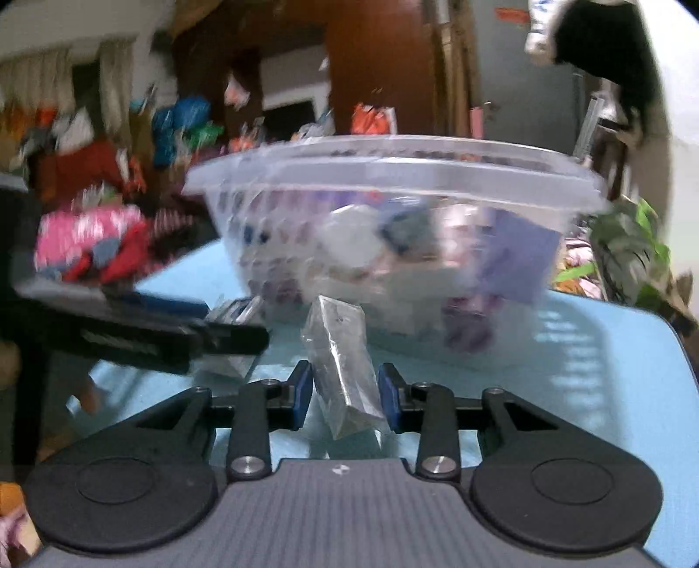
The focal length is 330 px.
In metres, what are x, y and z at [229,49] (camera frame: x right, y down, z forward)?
(-1.116, -2.306, 2.308)

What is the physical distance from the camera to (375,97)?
206.7 centimetres

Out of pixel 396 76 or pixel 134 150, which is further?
pixel 134 150

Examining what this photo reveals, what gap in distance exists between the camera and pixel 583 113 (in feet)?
5.549

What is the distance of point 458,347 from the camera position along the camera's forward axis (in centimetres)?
19.7

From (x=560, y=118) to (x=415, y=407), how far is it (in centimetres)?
267.4

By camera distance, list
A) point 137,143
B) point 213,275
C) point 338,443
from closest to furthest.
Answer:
point 338,443 → point 213,275 → point 137,143

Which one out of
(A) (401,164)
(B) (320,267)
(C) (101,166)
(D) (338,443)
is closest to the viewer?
(A) (401,164)

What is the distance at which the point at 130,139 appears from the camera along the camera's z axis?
108.50 inches

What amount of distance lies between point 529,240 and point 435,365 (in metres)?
0.106

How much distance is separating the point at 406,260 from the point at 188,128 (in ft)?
10.656

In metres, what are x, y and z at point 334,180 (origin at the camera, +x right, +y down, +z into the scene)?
(-0.006, -0.056, 0.158)

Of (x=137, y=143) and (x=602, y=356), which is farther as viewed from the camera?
(x=137, y=143)

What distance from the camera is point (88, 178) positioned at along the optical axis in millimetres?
2145

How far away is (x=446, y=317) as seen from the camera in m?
0.191

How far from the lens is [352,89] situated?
209.9cm

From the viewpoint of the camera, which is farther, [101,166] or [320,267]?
[101,166]

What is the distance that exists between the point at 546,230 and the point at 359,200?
10.0 cm

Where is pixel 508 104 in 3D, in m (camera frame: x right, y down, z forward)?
(1.210, -1.404, 1.921)

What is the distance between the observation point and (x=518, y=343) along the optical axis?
0.187m

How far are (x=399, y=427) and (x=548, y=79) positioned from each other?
8.855 ft

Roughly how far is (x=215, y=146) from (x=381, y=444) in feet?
10.656

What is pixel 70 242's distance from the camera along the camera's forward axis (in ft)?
3.368
